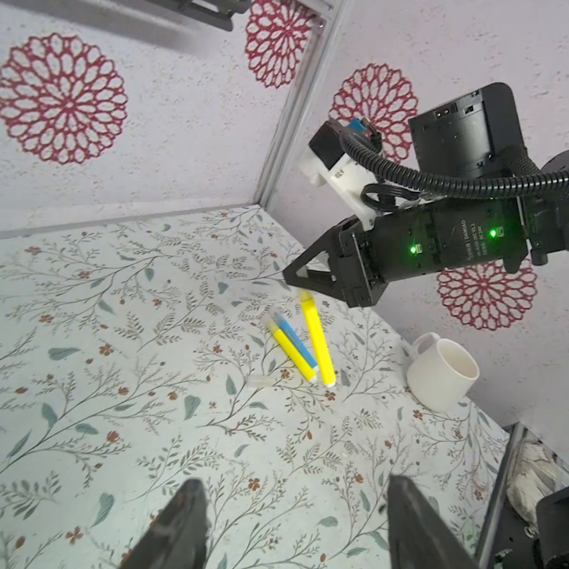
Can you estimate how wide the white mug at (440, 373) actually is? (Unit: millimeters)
132 mm
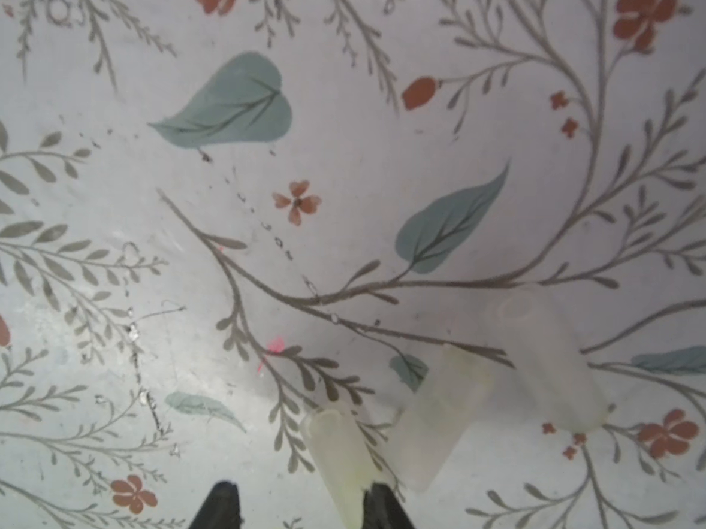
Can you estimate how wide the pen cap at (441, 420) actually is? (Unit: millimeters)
19 mm
